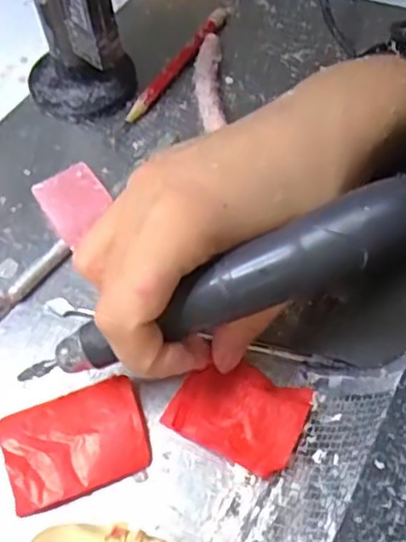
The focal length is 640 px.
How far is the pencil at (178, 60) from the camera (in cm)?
38.5
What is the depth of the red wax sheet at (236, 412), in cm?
26.5
